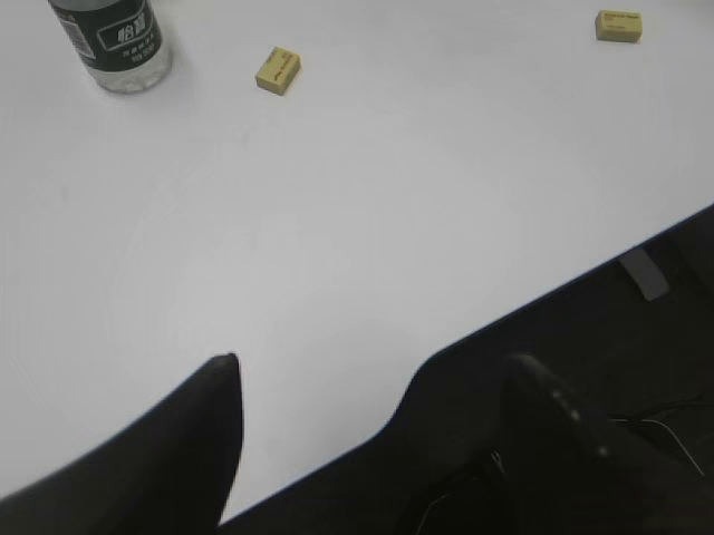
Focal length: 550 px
the spot at (690,400) z distance from camera - 1.09 m.
distance the spot at (690,400) to the spot at (451,476) - 0.51 m.
depth reading for the spot at (476,375) - 1.11 m.
nearest to cam (the spot at (119,387)|the spot at (451,476)) - The spot at (119,387).
